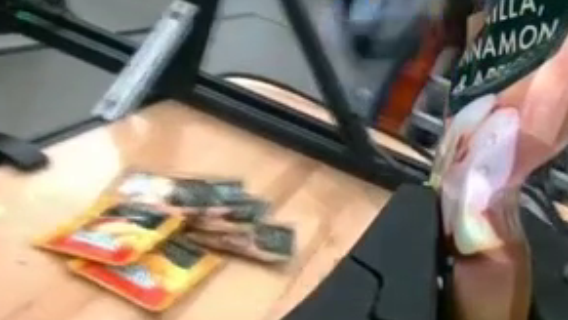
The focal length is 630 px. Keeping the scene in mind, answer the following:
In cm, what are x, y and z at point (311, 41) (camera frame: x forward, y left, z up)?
(65.2, -3.0, 12.3)

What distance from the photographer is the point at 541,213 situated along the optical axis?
0.64 metres

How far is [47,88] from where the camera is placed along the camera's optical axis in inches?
106.69

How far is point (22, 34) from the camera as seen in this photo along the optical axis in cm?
76.8

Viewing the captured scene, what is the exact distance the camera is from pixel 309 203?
0.58 metres

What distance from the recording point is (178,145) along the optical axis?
2.017 feet

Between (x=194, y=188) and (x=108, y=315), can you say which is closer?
(x=108, y=315)

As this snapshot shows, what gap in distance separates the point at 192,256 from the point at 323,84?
27.3cm

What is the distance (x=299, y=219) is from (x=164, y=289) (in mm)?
163

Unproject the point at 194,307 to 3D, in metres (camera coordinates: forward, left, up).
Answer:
(0.415, 0.053, -0.090)

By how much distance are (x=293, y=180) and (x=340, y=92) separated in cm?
11.1

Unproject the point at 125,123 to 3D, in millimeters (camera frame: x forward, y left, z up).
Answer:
(626, 145, 36)

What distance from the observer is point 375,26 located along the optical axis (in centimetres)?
28.2

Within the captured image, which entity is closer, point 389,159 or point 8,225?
point 8,225

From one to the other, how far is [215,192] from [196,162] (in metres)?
0.09

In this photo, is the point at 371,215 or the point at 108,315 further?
the point at 371,215

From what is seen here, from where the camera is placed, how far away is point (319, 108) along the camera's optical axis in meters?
0.79

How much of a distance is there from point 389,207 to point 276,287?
14.79 inches

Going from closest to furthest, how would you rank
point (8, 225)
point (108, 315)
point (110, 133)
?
point (108, 315) < point (8, 225) < point (110, 133)

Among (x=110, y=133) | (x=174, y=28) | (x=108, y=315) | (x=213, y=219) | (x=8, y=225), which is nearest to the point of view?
(x=108, y=315)

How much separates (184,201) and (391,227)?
417 mm

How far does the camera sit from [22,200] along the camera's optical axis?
1.530 ft

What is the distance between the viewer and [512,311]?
0.224 feet
